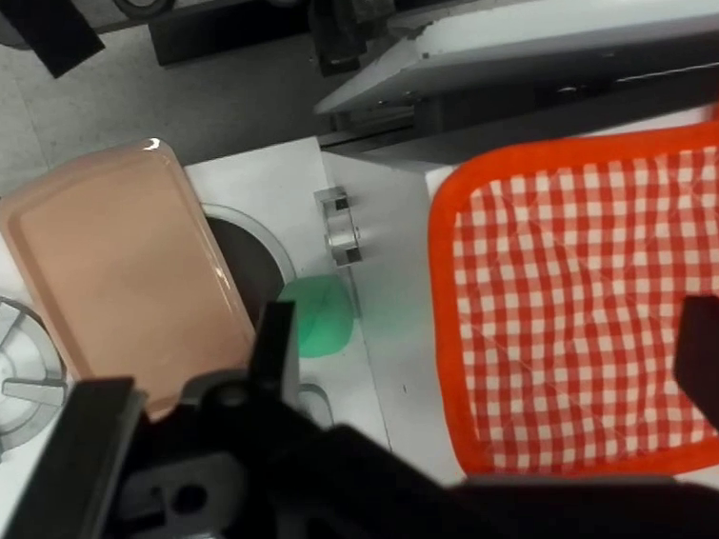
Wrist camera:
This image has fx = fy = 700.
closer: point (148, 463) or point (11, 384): point (148, 463)
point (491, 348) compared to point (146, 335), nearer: point (491, 348)
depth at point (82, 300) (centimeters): 56.4
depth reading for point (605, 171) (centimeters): 20.1
